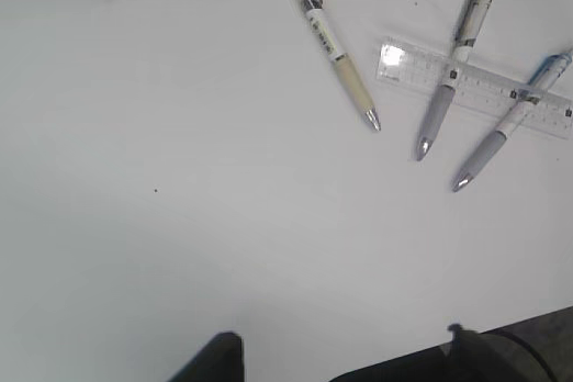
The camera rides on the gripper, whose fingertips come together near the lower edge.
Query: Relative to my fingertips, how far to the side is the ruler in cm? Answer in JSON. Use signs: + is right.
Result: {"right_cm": 4.6}
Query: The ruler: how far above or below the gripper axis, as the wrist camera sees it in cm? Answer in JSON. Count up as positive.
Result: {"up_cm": 4.2}
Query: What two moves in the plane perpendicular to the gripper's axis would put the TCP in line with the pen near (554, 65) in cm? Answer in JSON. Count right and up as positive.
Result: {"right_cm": 15.7, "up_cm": 4.1}
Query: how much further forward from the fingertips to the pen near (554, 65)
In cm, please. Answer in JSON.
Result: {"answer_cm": 32.2}
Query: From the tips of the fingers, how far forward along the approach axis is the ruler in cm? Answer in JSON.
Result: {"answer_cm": 29.0}
